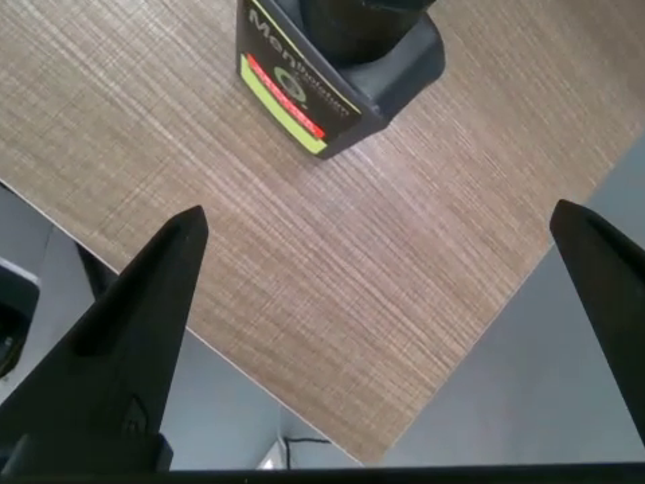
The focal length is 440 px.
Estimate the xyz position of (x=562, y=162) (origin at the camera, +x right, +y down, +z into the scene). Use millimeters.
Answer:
(146, -49, 259)

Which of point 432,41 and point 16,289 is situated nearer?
point 432,41

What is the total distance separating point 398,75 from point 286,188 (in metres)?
0.11

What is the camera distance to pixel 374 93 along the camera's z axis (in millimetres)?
130

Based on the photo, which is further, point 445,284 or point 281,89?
point 445,284

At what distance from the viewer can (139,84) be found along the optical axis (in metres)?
0.21

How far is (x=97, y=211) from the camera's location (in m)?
0.21

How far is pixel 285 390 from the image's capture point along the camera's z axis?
232mm

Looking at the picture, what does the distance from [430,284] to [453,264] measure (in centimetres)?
1.8

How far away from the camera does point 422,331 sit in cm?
24.6

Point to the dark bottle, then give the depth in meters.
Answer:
[337,61], 0.126 meters

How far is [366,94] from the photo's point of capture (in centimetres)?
12.9

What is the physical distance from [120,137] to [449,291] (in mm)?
187

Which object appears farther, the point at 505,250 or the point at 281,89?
the point at 505,250

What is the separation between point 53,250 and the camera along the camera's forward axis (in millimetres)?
710

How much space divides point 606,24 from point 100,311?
0.32 m

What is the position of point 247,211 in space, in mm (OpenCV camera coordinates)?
(-37, -15, 222)

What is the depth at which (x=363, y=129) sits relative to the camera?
0.15 meters
